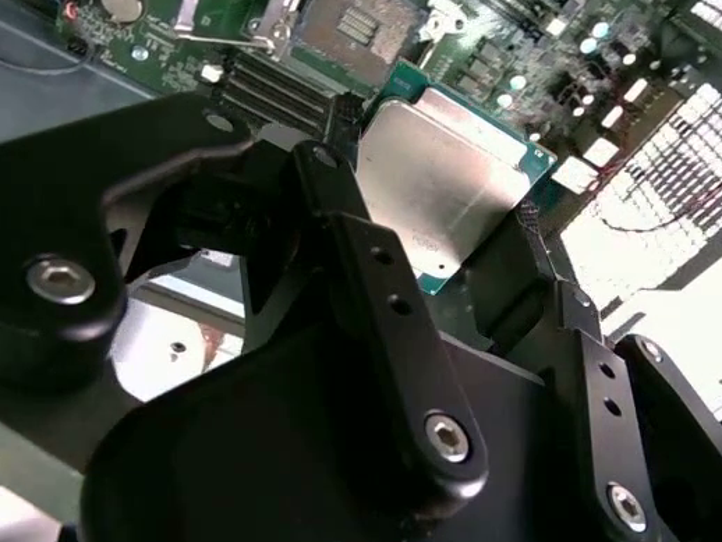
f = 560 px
(1) Not the pixel distance, the real one: how far is pixel (683,91) from pixel (457,439)?
Solution: approximately 0.294 m
(2) Compute the depth of pixel (683,91) in camera coordinates.
Solution: approximately 0.287 m
(3) Does pixel (676,358) lie beyond 0.9 m of the camera? Write 1 for yes and 0 for no.
Solution: 0
(4) What's the front-to-back distance from pixel (623,473) to pixel (46,62), relative to the camera?
Solution: approximately 0.236 m
(5) Using depth, how far is pixel (646,388) from pixel (676,358)?
Solution: approximately 0.445 m
(6) Distance from pixel (623,473) to pixel (46,62)?
Solution: approximately 0.349 m
(7) From the camera, how far is pixel (311,445)?
Solution: approximately 0.068 m
(8) What's the depth of pixel (646,388) in this frame?
Solution: approximately 0.113 m
